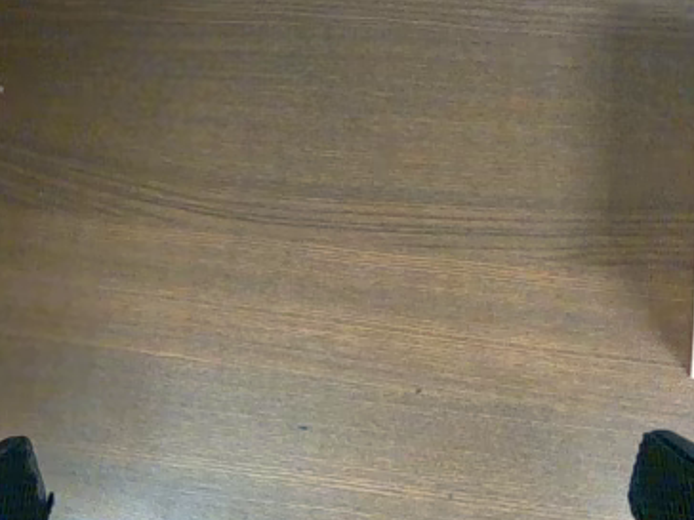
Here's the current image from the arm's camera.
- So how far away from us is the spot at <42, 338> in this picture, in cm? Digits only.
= 48.4
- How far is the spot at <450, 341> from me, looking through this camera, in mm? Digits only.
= 434
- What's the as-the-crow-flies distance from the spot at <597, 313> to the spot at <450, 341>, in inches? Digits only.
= 4.0
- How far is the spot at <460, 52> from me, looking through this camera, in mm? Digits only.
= 466
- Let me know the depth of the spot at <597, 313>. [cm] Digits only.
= 42.1
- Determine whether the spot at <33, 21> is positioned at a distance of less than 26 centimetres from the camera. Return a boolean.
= false
